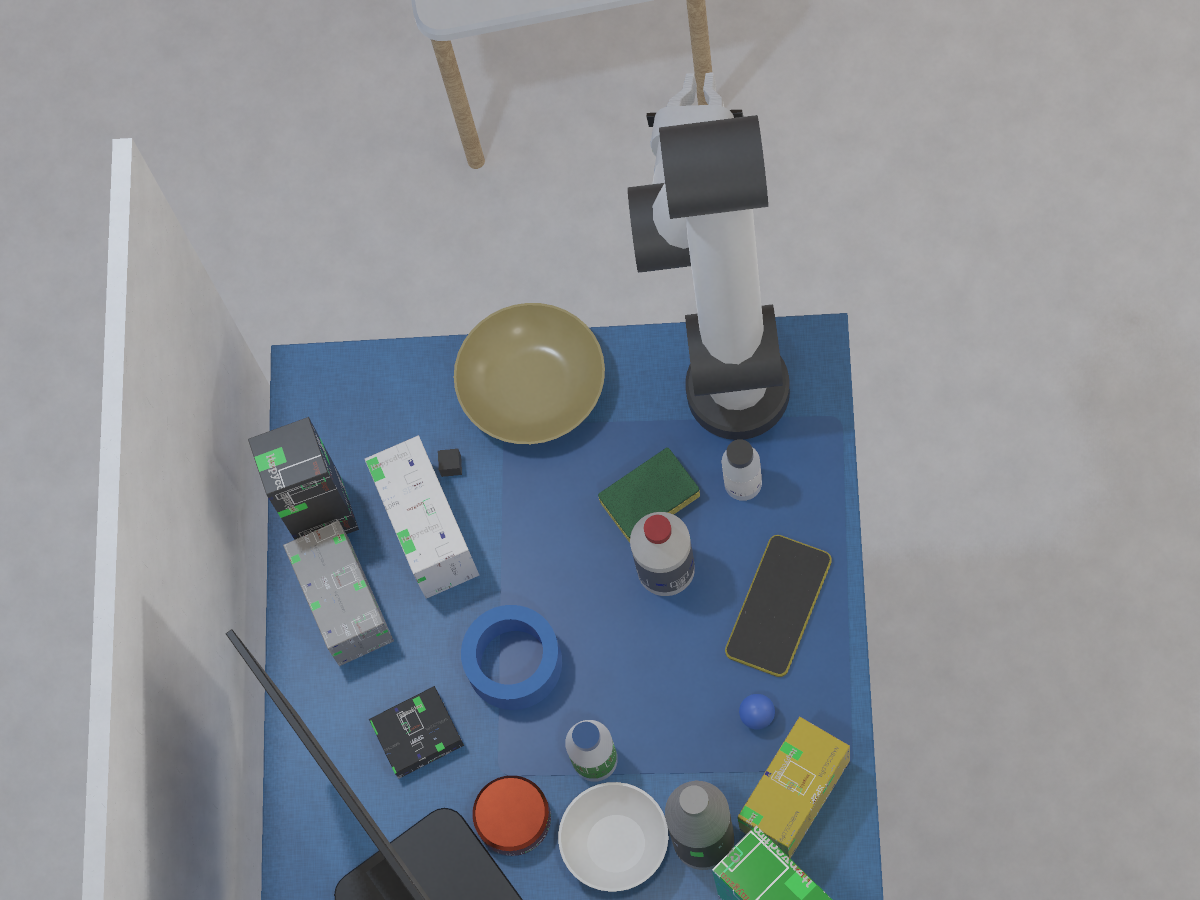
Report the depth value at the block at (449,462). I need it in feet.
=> 10.3 ft.
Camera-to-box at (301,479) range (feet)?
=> Roughly 9.7 ft from the viewpoint.
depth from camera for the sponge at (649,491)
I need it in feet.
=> Its depth is about 10.2 ft.
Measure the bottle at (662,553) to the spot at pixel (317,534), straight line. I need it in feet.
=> ~1.3 ft
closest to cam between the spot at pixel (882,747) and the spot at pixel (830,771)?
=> The spot at pixel (830,771).
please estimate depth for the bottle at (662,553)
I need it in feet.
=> It's roughly 9.8 ft from the lens.
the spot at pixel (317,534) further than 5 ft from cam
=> yes
